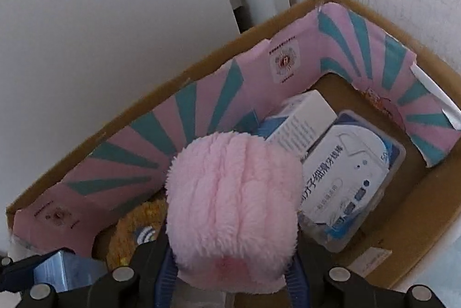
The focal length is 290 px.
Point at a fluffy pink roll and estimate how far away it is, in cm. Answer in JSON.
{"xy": [234, 188], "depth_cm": 9.6}
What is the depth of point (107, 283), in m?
0.070
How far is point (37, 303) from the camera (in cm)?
5.7
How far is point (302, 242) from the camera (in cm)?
9.4
